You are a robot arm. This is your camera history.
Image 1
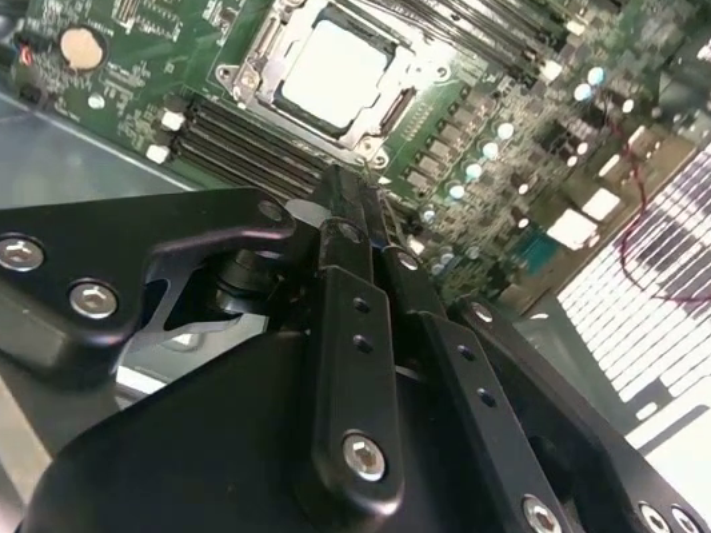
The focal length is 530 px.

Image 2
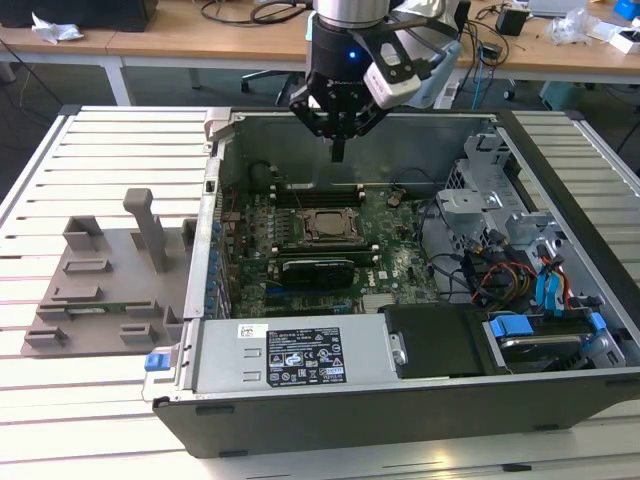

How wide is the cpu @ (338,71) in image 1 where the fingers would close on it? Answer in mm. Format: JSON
{"answer_mm": 43}

